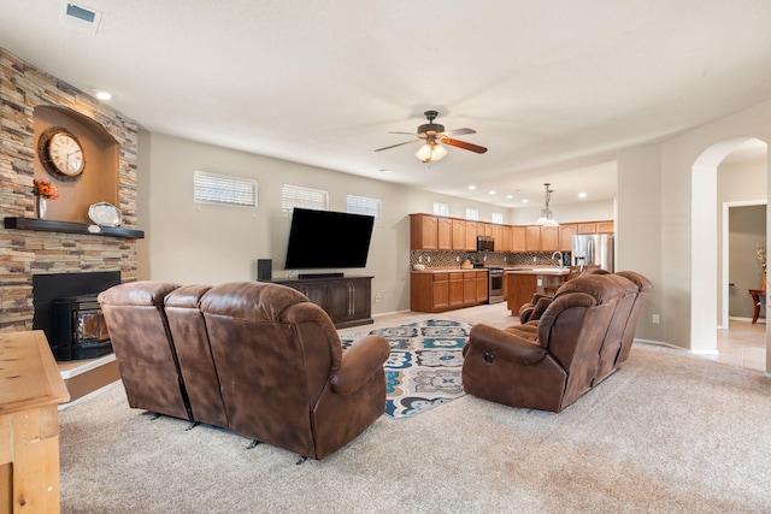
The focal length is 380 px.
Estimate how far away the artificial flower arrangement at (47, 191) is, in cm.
333.2
